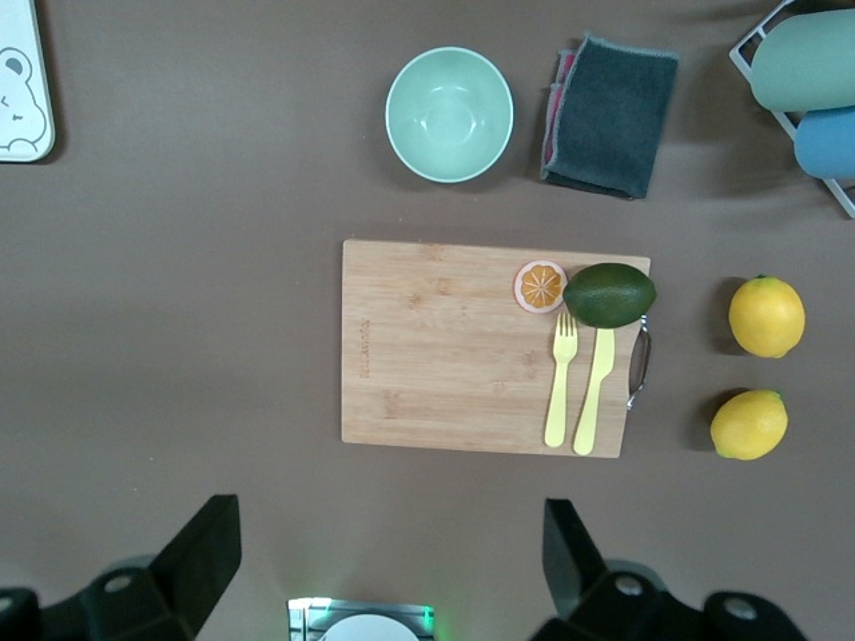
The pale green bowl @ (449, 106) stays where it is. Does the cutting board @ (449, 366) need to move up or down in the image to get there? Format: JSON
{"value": "up"}
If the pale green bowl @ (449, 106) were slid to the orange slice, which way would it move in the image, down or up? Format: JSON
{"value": "down"}
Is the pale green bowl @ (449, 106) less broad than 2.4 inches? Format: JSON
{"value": false}
